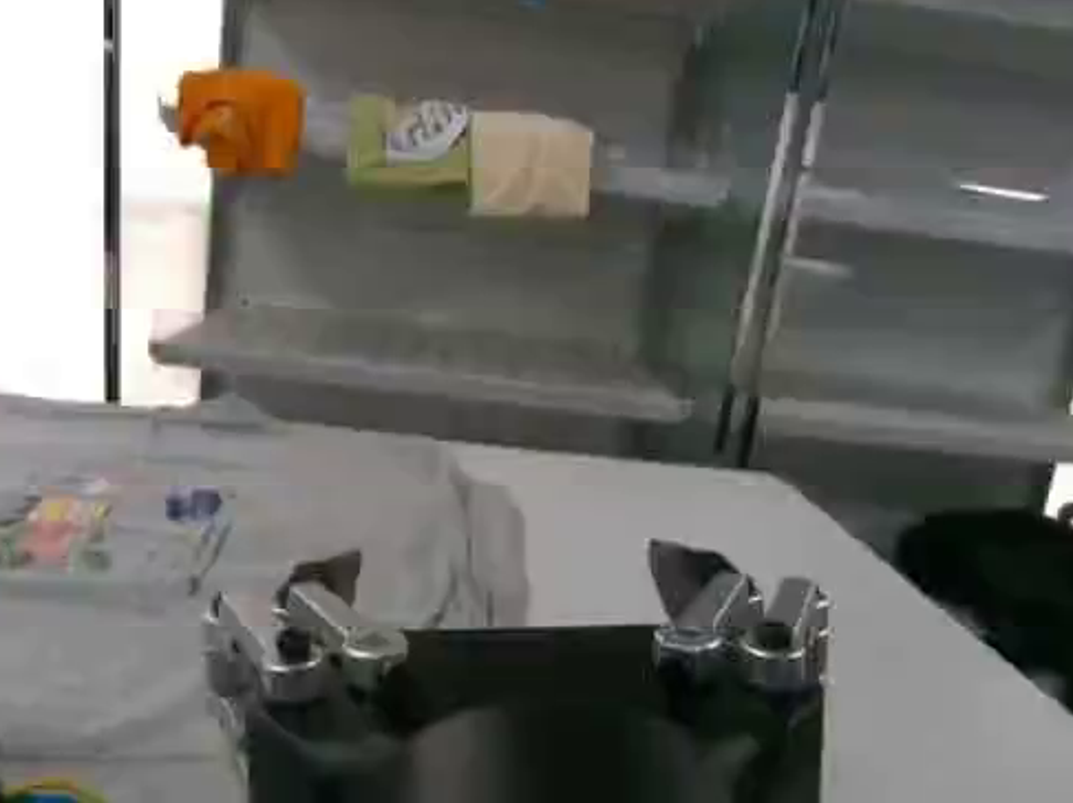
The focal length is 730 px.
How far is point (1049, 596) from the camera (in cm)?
121.2
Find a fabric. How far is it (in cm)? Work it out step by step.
Pixel: (241, 104)
Endpoints: (179, 118), (300, 125)
Size in the image = √((300 - 179)² + (125 - 118)²) = 121 px
Real size ≈ 18.4 cm
Depth = focal length × real size / size in the image = 730 × 18.4 / 121 = 111.0 cm
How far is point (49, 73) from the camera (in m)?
1.633
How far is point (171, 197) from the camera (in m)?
1.689
